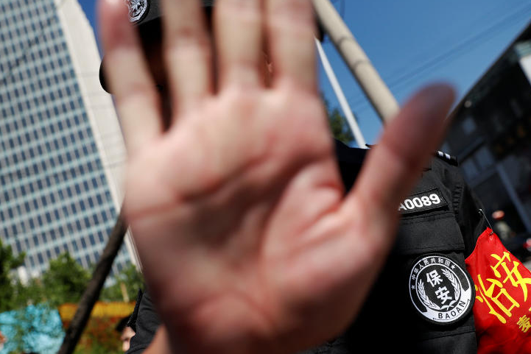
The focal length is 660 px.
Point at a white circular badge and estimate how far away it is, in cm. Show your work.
Position in the image: (440, 289)
Edge pixels: (419, 258), (460, 318)
Apparent size = sqrt((460 - 419)^2 + (318 - 258)^2) = 73 px
Physical size: about 8.2 cm
Depth = focal length * physical size / apparent size = 660 * 8.2 / 73 = 74.1 cm
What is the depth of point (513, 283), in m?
0.81
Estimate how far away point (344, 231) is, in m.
0.44
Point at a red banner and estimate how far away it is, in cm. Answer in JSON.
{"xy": [512, 311], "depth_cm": 78.6}
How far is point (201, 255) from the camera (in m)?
0.44
